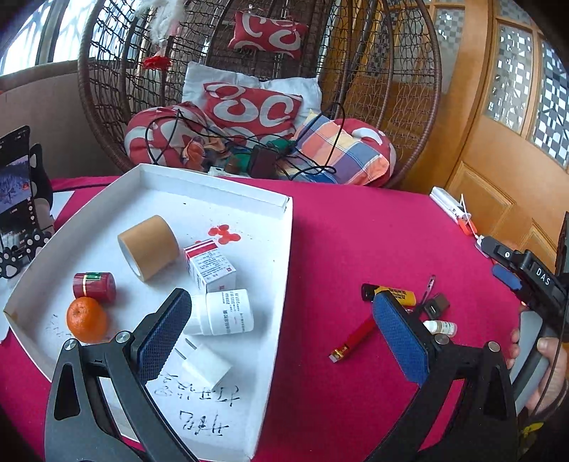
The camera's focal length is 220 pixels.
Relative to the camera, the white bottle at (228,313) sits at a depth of 0.155 metres.
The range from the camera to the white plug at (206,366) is 0.127 metres.
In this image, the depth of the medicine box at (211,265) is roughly 0.190 metres.
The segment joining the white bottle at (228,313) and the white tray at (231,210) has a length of 0.187 metres.
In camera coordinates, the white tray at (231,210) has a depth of 0.313 metres.
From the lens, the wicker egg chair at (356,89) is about 0.742 metres away.
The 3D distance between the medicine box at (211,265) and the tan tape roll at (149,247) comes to 0.063 metres.
